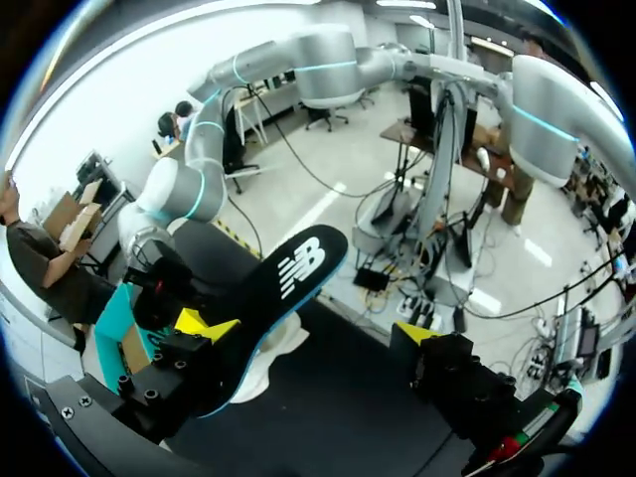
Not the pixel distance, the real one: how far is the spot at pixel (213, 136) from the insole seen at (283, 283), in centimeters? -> ~43.3 cm
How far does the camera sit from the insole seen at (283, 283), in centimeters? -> ~17.6 cm
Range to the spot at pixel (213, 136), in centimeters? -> ~40.9 cm
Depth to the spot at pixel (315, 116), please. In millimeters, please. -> ~2910 mm
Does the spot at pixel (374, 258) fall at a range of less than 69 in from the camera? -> yes
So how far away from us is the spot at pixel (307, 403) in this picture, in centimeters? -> ~37.7 cm
